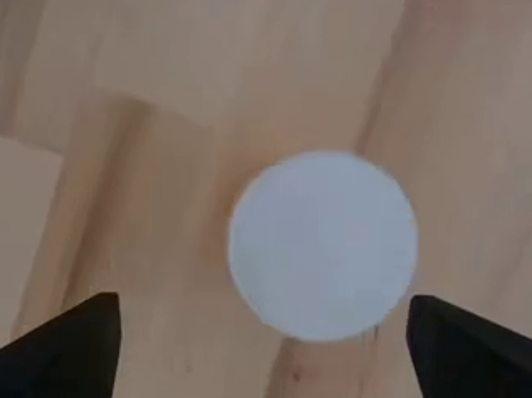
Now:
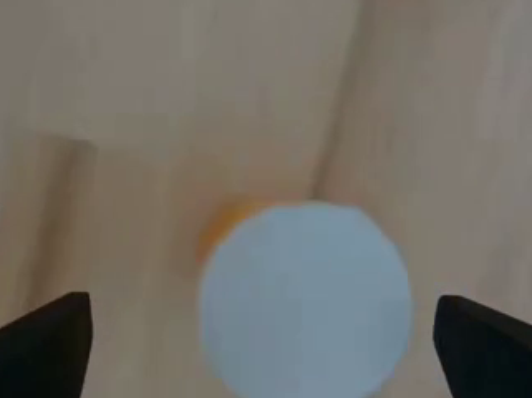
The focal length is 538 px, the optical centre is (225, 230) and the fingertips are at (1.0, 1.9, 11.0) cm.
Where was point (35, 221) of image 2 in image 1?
[96, 170]
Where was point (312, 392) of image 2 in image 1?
[332, 318]
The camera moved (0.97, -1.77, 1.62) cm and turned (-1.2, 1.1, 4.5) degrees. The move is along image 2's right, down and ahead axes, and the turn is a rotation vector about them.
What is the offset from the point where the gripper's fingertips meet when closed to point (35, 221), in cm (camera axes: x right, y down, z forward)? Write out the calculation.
In image 1: (96, 170)
Lens distortion: small
With the camera's turn undone = (96, 170) rotated by (1.2, -1.1, -4.5) degrees = (80, 169)
Disparity in y = 169 - 221 = -52 px
Pixels from centre = 169 - 230 = -61 px
Depth = (focal length · move down - pixels from centre · move ahead) / disparity = (538 · (-1.77) - (-61) · 1.62) / (-52) = (-952.26 - (-98.82)) / (-52) = -853.44 / (-52) = 16.4 cm
Right of the camera = (x - centre x) · depth / focal length = (35 - 225) · 16.4 / 538 = -5.8 cm
Down from the camera = (y - centre y) · depth / focal length = (221 - 230) · 16.4 / 538 = -0.3 cm
From the fingertips = (right, down, depth) - fingertips = (-5.8, -0.3, 16.4) - (1.0, 1.9, 11.0) = (-6.8, -2.2, 5.4) cm
Is that point where the fingertips would close? no
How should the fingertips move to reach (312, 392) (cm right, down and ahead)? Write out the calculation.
In image 1: (332, 318)
Lens distortion: small
With the camera's turn undone = (332, 318) rotated by (1.2, -1.1, -4.5) degrees = (327, 298)
Disparity in y = 298 - 392 = -94 px
Pixels from centre = 298 - 230 = 68 px
Depth = (focal length · move down - pixels from centre · move ahead) / disparity = (538 · (-1.77) - 68 · 1.62) / (-94) = (-952.26 - 110.16) / (-94) = -1062.42 / (-94) = 11.3 cm
Right of the camera = (x - centre x) · depth / focal length = (312 - 225) · 11.3 / 538 = 1.8 cm
Down from the camera = (y - centre y) · depth / focal length = (392 - 230) · 11.3 / 538 = 3.4 cm
From the fingertips = (right, down, depth) - fingertips = (1.8, 3.4, 11.3) - (1.0, 1.9, 11.0) = (0.8, 1.5, 0.3) cm
Is that point where the fingertips would close? maybe
